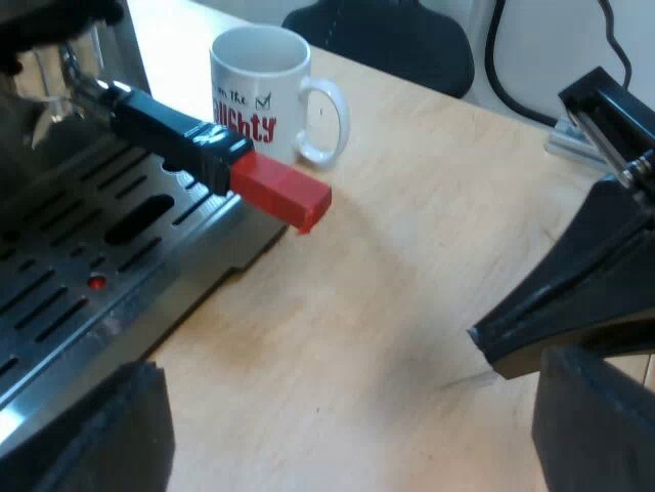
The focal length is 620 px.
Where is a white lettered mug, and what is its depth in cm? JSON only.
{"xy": [262, 84], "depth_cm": 47.2}
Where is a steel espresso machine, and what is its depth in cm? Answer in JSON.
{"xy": [135, 202], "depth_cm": 41.1}
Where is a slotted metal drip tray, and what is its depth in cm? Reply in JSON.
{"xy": [92, 228], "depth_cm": 39.1}
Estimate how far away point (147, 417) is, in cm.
10.7
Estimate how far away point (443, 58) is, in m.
1.09
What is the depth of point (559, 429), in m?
0.11
